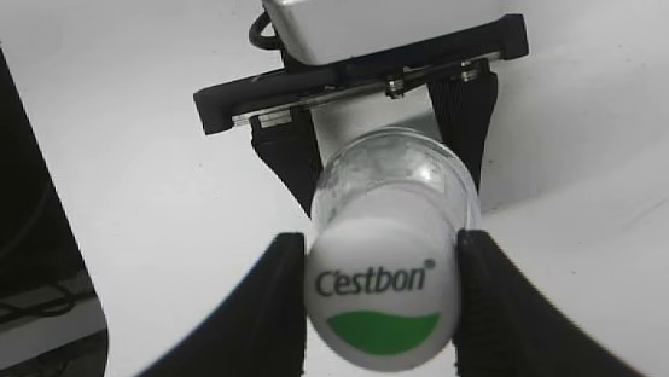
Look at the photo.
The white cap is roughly 2.8 cm across.
